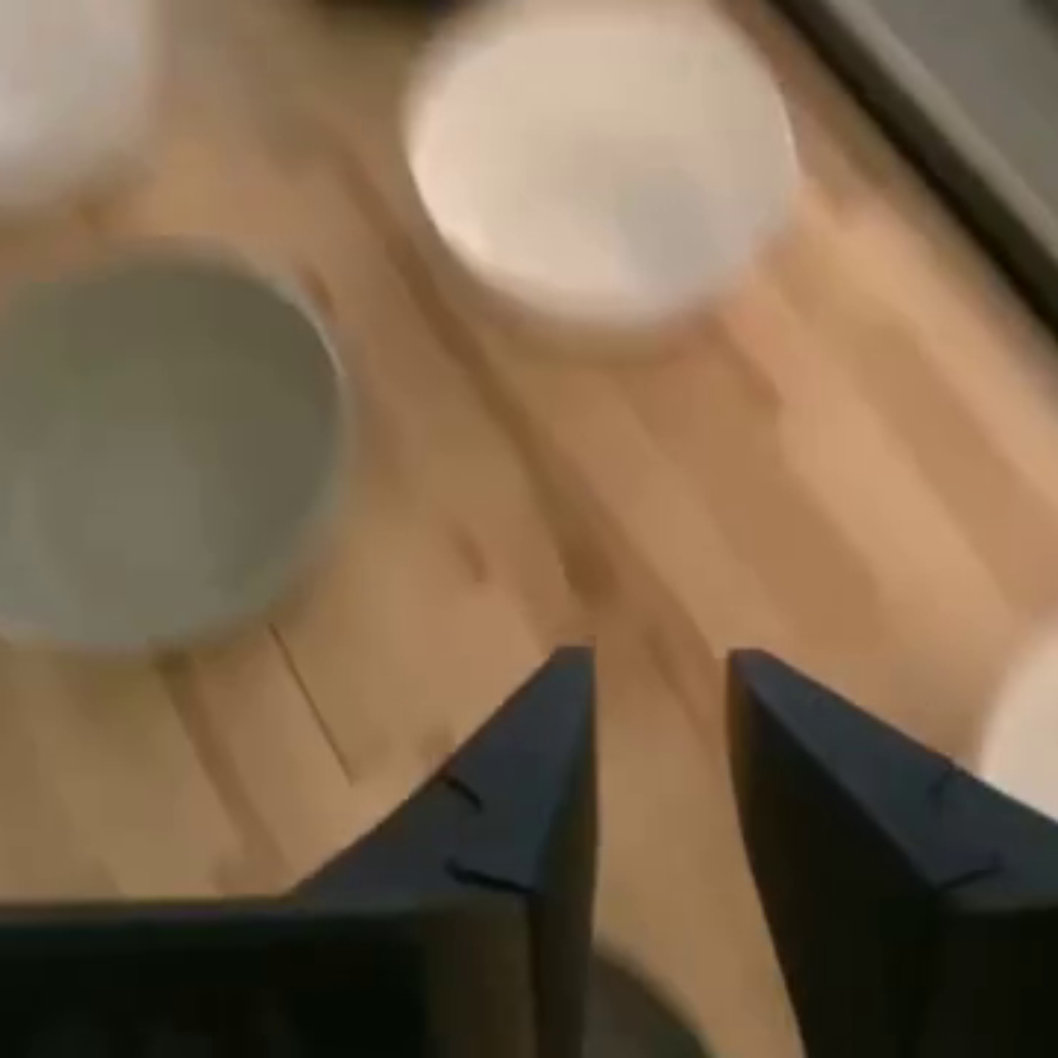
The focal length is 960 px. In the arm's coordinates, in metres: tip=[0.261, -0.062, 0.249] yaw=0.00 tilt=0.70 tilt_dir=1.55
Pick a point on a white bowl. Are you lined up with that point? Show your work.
White bowl: pixel (601, 130)
Going straight down, the gripper lands at: (609, 809)
Error right in the picture ≈ -0.003 m
Error up in the picture ≈ 0.313 m
Picture right, in the arm's axes = (cos(yaw), sin(yaw)) = (cos(0.00), sin(0.00)) = (1.000, 0.000)
Picture up, in the arm's axes = (-sin(yaw), cos(yaw)) = (0.000, 1.000)
Move = error right × picture right + error up × picture up = -0.003 × (1.000, 0.000) + 0.313 × (0.000, 1.000) = (-0.003, 0.313) m
Goal = tip + move = (0.261, -0.062) + (-0.003, 0.313) = (0.258, 0.251) m
Distance to move = √((-0.003)² + 0.313²) = 0.313 m
Lined up (within 0.02 m)? 0.313 ≥ 0.02, so no
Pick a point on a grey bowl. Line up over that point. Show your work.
Grey bowl: pixel (121, 436)
Going straight down, the gripper lands at: (609, 809)
Error right in the picture ≈ -0.197 m
Error up in the picture ≈ 0.143 m
Picture right, in the arm's axes = (cos(yaw), sin(yaw)) = (cos(0.00), sin(0.00)) = (1.000, 0.000)
Picture up, in the arm's axes = (-sin(yaw), cos(yaw)) = (0.000, 1.000)
Move = error right × picture right + error up × picture up = -0.197 × (1.000, 0.000) + 0.143 × (0.000, 1.000) = (-0.197, 0.143) m
Goal = tip + move = (0.261, -0.062) + (-0.197, 0.143) = (0.064, 0.081) m
Distance to move = √((-0.197)² + 0.143²) = 0.243 m
Lined up already (within 0.02 m)? 0.243 ≥ 0.02, so no
